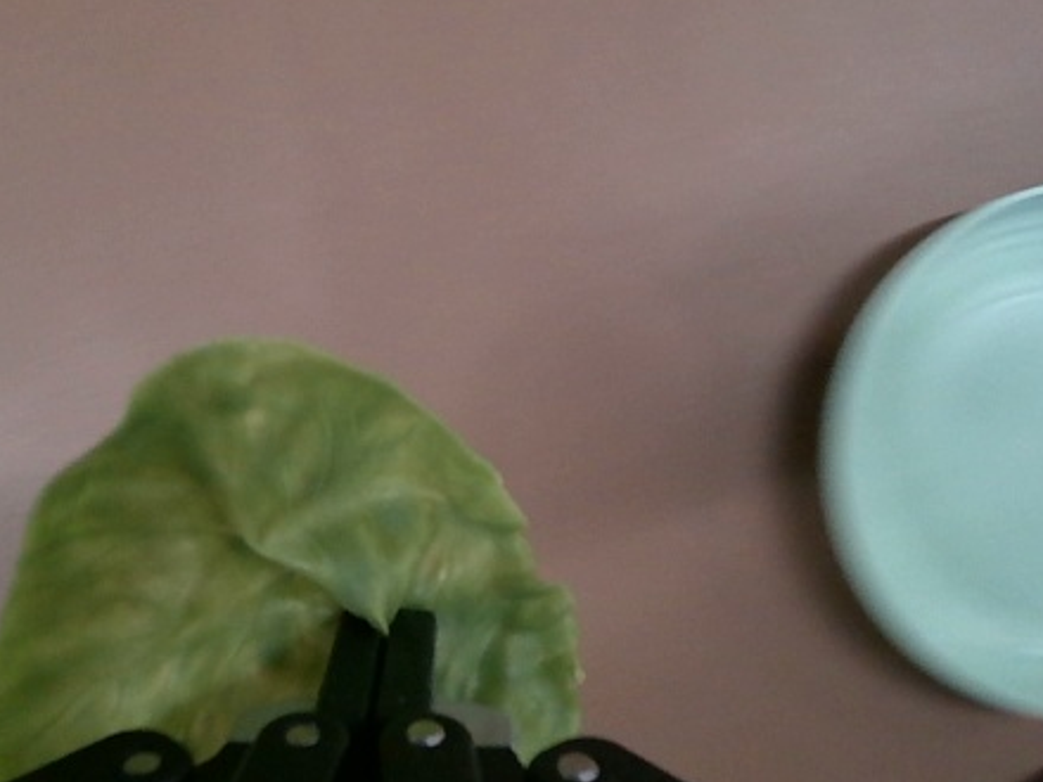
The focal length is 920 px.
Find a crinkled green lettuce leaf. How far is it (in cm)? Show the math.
Position in the image: (271, 494)
Endpoints: (17, 570), (524, 539)
Apparent span = √((524 − 17)² + (570 − 539)²) = 508 px
Physical span ≈ 8.6 cm
Distance = focal length × physical span / apparent span = 920 × 8.6 / 508 = 15.6 cm
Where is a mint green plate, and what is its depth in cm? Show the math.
Position in the image: (1008, 441)
Endpoints: (1008, 197), (1008, 707)
Apparent span = 707 − 197 = 510 px
Physical span ≈ 18.7 cm
Distance = focal length × physical span / apparent span = 920 × 18.7 / 510 = 33.7 cm
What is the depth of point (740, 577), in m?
0.355
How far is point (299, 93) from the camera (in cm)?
35.4
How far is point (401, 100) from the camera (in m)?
0.355
